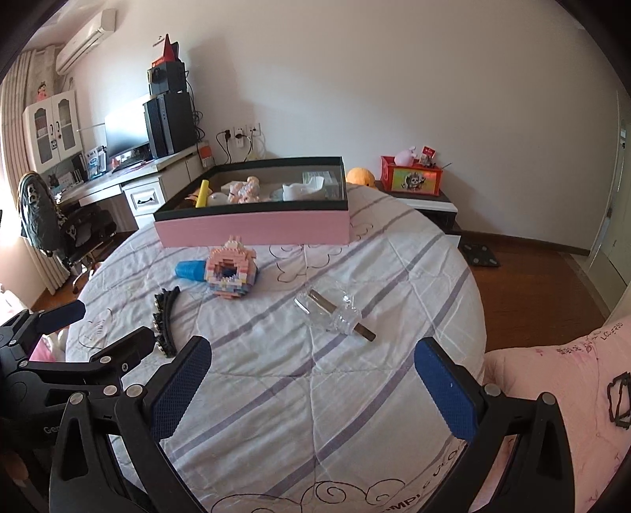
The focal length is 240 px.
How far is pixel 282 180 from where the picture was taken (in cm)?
48.4

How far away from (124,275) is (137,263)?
3.0 cm

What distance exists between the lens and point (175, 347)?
7.33 inches

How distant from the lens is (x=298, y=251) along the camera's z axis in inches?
11.54

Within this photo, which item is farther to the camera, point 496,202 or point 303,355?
point 496,202

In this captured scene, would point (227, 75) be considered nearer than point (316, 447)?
No

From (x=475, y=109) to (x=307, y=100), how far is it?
41.70 inches

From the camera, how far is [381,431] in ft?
0.422

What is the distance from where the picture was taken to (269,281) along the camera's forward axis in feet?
0.839

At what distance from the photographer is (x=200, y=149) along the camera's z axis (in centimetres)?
125.4

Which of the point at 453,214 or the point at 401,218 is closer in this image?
the point at 401,218

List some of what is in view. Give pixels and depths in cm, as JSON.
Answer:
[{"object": "orange plush toy", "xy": [361, 176], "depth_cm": 114.3}, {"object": "red box", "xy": [412, 180], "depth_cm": 118.3}]

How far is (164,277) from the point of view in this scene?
0.267 metres

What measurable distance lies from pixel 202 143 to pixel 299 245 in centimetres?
140.5

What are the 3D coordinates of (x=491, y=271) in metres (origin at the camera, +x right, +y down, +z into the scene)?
(1.192, 0.006, 1.284)

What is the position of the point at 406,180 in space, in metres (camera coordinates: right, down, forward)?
(0.517, -0.491, 1.190)

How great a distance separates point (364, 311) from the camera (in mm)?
212

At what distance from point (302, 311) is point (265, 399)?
0.088m
